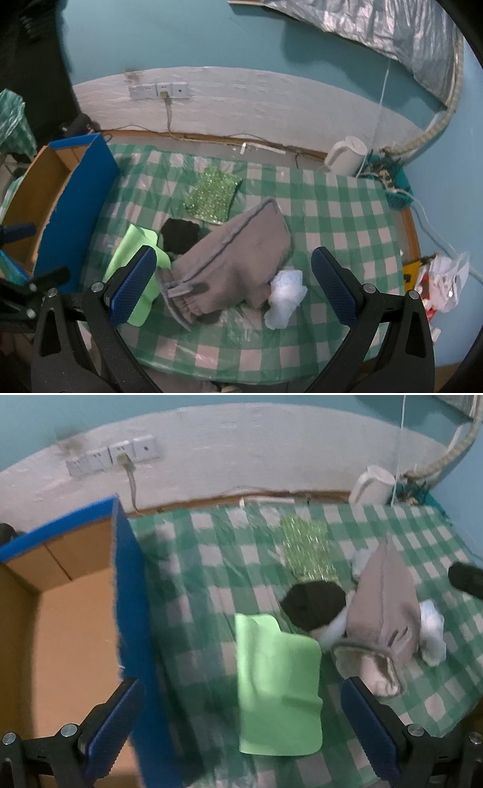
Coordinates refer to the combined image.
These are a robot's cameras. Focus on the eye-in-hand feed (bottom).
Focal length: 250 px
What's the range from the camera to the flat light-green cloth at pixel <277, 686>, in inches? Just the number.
9.5
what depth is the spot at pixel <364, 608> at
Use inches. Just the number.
9.1
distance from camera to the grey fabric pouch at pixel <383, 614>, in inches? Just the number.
8.6
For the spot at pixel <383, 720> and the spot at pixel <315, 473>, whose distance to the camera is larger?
spot at pixel <315, 473>
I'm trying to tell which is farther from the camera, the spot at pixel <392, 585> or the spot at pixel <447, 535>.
spot at pixel <447, 535>
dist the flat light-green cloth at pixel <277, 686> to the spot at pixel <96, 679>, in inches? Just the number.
8.2
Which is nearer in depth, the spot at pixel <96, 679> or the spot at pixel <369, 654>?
spot at pixel <369, 654>
